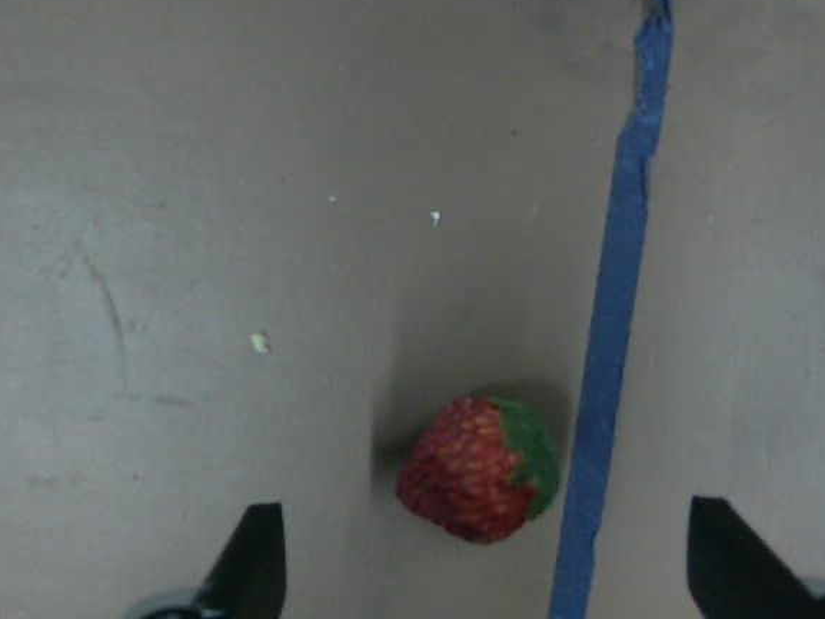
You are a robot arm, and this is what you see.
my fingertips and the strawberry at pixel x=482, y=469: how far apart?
~0.7 in.
